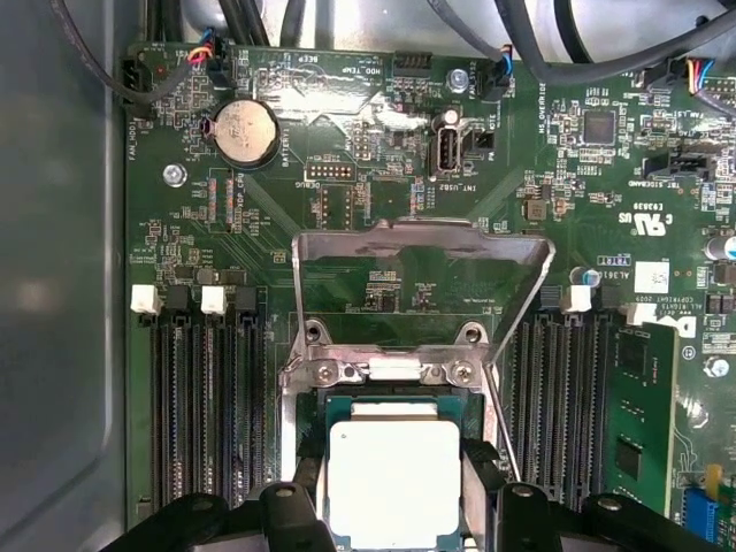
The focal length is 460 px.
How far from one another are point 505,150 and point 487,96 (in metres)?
0.019

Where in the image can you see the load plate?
(420, 243)

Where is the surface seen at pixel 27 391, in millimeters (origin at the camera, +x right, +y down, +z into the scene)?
(-82, 26, 108)

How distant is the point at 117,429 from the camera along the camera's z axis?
15.2 cm

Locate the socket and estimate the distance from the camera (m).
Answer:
(391, 370), 0.156 m

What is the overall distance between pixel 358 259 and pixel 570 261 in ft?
0.252

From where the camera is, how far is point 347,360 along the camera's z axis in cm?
15.3

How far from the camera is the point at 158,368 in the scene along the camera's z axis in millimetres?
152

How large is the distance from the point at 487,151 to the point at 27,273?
138 mm

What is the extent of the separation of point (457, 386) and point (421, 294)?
0.112 feet

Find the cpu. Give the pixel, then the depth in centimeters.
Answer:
(393, 477), 14.8 centimeters

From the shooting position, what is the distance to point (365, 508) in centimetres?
14.9

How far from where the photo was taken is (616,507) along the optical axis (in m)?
0.102

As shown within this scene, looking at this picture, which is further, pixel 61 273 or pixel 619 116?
pixel 619 116

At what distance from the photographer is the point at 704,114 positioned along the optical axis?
0.540 feet

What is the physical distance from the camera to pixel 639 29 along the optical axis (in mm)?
174

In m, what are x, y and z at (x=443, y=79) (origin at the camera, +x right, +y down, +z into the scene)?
(0.027, -0.070, 0.158)

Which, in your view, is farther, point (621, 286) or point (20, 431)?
point (621, 286)

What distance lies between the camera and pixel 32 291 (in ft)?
0.361

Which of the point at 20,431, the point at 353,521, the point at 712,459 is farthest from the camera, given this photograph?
the point at 712,459
